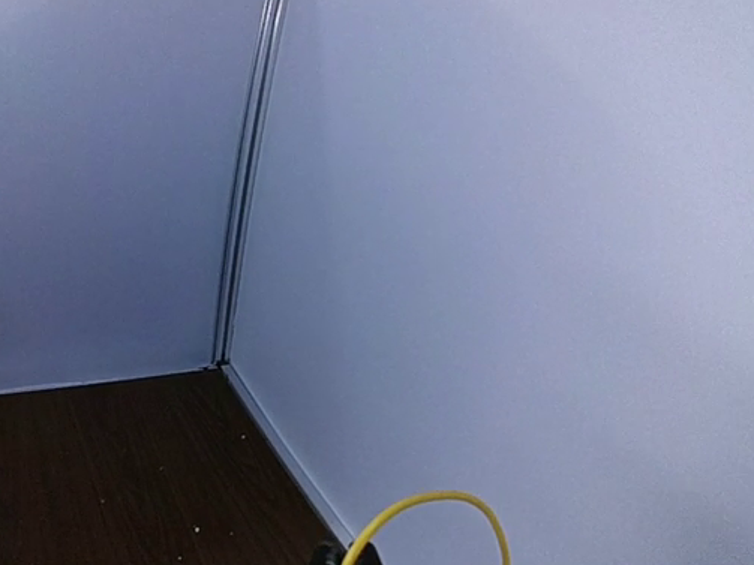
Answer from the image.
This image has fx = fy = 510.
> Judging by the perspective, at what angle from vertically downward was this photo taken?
About 68°
